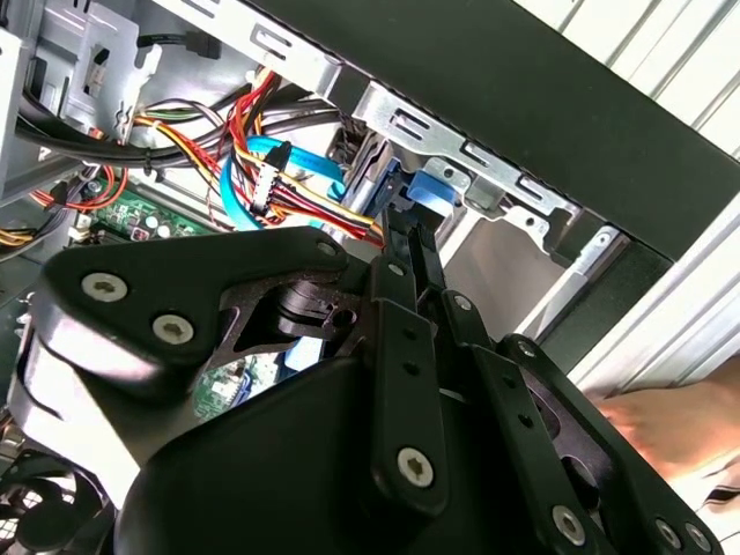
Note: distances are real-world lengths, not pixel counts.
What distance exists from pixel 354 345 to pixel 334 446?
1.26 inches

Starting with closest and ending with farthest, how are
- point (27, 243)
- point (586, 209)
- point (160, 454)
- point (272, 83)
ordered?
point (160, 454) < point (586, 209) < point (272, 83) < point (27, 243)

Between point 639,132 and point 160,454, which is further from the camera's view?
point 639,132

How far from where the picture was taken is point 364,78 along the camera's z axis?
0.136 m

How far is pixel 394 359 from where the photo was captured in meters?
0.085

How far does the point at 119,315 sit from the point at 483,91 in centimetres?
11.3

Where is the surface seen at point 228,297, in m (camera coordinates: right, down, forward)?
(-0.027, 0.004, 0.087)

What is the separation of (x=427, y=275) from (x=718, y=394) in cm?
40.6

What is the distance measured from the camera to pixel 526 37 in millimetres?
126

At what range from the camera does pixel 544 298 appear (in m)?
0.173

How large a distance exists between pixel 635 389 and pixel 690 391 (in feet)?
0.155

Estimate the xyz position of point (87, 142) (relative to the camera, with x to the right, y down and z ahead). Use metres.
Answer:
(-0.147, -0.069, 0.237)

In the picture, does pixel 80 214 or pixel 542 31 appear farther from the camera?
pixel 80 214

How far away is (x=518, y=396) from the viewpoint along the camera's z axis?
0.092m

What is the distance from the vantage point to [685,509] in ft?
0.290

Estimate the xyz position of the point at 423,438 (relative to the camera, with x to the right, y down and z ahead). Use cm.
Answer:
(0.9, 2.5, 7.1)

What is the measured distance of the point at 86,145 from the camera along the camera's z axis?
233mm

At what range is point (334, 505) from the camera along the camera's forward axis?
63mm

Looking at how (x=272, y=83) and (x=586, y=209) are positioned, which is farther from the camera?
(x=272, y=83)

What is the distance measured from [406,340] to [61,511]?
0.372 m

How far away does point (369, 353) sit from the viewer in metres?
0.090

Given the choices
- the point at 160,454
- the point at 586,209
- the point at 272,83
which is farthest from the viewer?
the point at 272,83

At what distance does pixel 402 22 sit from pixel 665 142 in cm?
8.8
